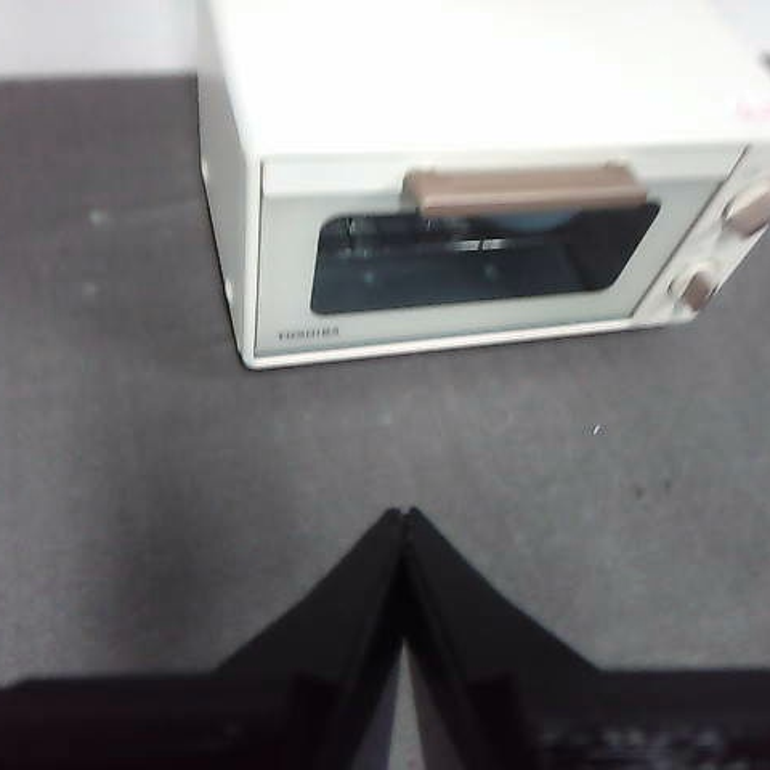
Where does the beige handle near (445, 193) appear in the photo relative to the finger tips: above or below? above
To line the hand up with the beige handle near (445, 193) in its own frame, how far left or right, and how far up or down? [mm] right by 21, then up by 33
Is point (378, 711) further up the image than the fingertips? no
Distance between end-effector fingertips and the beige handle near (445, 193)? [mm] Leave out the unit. 286
